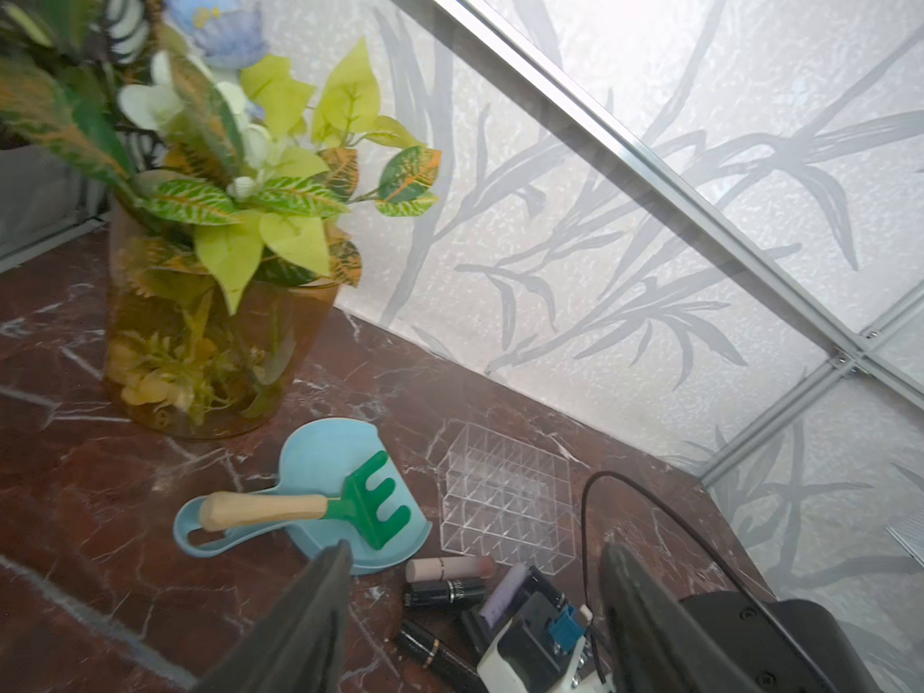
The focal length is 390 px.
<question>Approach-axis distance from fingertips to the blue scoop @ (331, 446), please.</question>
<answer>About 0.243 m, forward only.</answer>
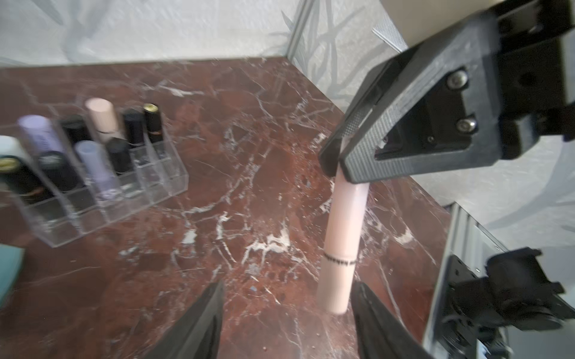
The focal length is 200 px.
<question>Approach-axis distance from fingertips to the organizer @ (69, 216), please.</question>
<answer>About 0.120 m, forward only.</answer>
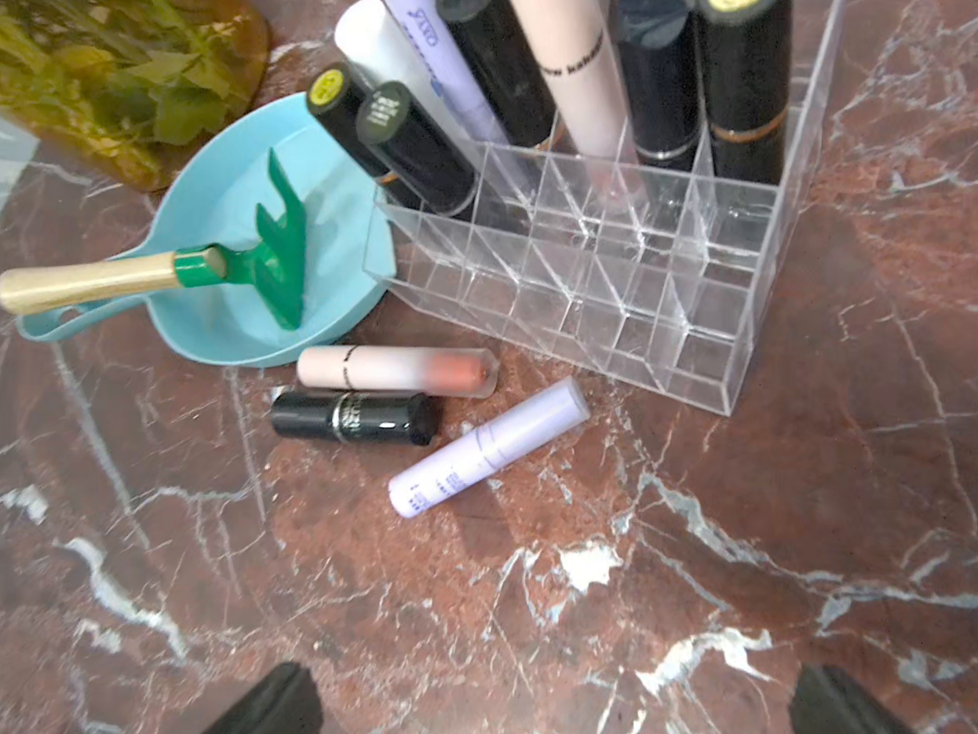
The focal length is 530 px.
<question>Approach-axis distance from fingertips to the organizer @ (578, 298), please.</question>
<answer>About 0.136 m, forward only.</answer>
